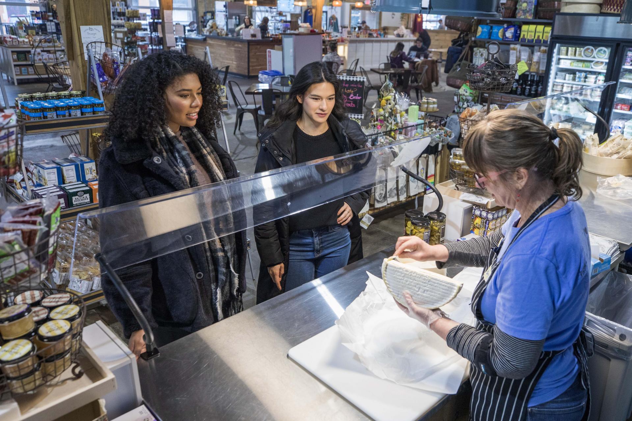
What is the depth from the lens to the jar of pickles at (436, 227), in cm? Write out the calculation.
Edge pixels: (434, 210), (440, 243)
Real span across the line of sight ≈ 15.7 cm
Span in pixels = √((440 - 434)² + (243 - 210)²) = 34 px
Focal length ≈ 480 px
Distance from the camera = focal length · real span / span in pixels = 480 · 15.7 / 34 = 221.6 cm
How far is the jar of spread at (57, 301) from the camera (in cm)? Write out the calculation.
Edge pixels: (41, 304), (71, 295)
Real span across the line of sight ≈ 6.9 cm
Span in pixels = √((71 - 41)² + (304 - 295)²) = 31 px
Distance from the camera = focal length · real span / span in pixels = 480 · 6.9 / 31 = 106.8 cm
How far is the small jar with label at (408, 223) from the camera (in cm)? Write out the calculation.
Edge pixels: (421, 210), (404, 235)
Real span across the line of sight ≈ 13.9 cm
Span in pixels = √((421 - 404)² + (235 - 210)²) = 30 px
Distance from the camera = focal length · real span / span in pixels = 480 · 13.9 / 30 = 222.4 cm
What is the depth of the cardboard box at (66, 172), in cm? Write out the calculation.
Edge pixels: (52, 160), (80, 181)
Real span across the line of sight ≈ 25.1 cm
Span in pixels = √((80 - 52)² + (181 - 160)²) = 35 px
Distance from the camera = focal length · real span / span in pixels = 480 · 25.1 / 35 = 344.2 cm
